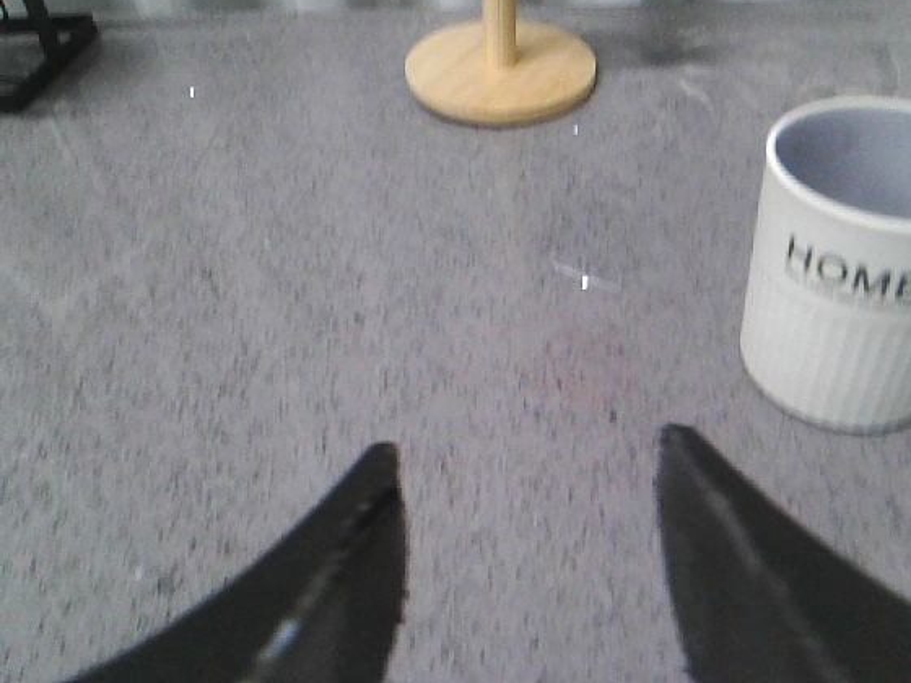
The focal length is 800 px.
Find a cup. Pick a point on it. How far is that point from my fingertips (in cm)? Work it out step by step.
Where the fingertips would meet: pixel (536, 493), depth ≈ 11.7 cm
Cup: pixel (877, 269), depth ≈ 25.7 cm
Forward = object depth - fingertip depth = 25.7 - 11.7 = 14.0 cm
Right of the fingertips ≈ 11.2 cm
Down from the fingertips ≈ -3.3 cm
Total distance = √(forward² + right² + down²) = √(14.0² + 11.2² + (-3.3)²) = 18.2 cm
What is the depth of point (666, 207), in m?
0.427
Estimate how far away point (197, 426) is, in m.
0.319
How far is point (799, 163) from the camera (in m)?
0.306
